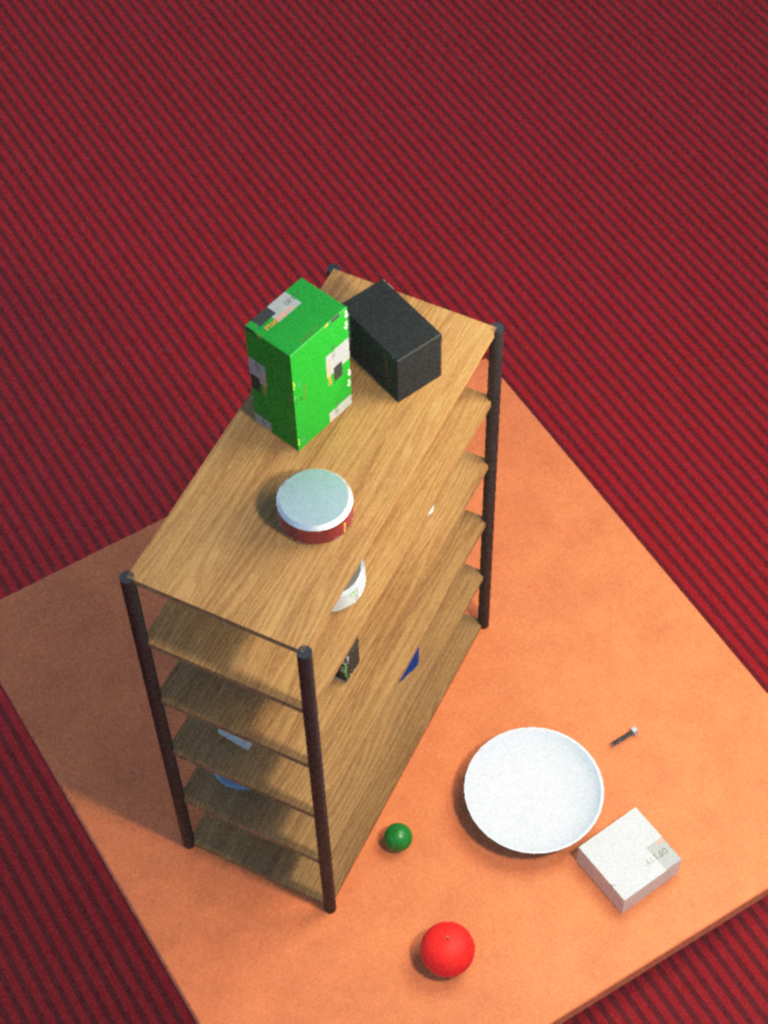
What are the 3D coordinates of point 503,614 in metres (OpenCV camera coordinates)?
(0.178, 0.153, 2.884)

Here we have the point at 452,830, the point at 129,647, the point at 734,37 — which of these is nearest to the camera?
the point at 452,830

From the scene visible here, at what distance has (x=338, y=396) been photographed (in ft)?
7.272

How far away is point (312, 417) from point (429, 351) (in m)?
0.156

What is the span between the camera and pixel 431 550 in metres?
2.457

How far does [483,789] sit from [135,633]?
0.698m

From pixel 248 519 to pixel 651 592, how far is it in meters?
0.930

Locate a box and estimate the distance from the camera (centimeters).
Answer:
(393, 340), 220.7 centimeters

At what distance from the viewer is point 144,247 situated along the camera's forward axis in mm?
4185

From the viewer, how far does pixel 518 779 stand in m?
2.723

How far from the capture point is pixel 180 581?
211.7 centimetres

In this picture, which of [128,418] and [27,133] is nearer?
[128,418]

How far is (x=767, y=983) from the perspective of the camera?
10.556 feet

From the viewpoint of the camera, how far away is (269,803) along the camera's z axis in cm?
255.5

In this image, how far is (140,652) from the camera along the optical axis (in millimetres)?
2238

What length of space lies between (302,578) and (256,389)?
22.9cm

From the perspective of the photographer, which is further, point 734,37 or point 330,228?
point 734,37

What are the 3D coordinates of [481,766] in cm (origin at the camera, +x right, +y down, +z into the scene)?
(13.7, 35.6, 270.6)
